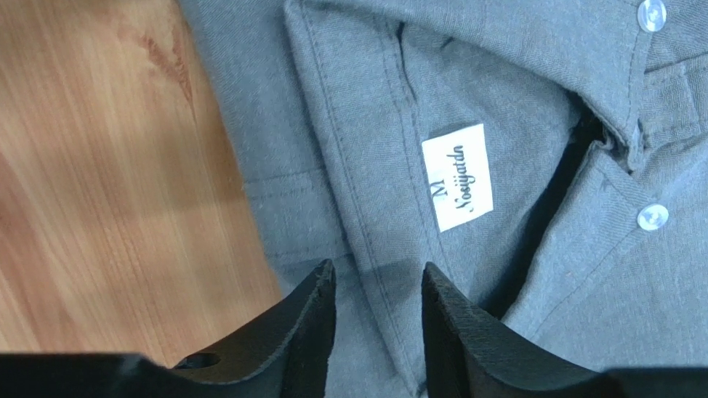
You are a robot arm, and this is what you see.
### At what distance from the camera does point [321, 224] appear in cm? Digits only.
15.2

### I want to know how far point [389, 282] is from the camera. (in cm) Digits only.
15.8

### Say which is nearer to the lens: point [423, 383] or point [420, 149].
point [420, 149]

### Point [481, 330] and point [8, 14]: which of them is farther from the lens?
point [8, 14]

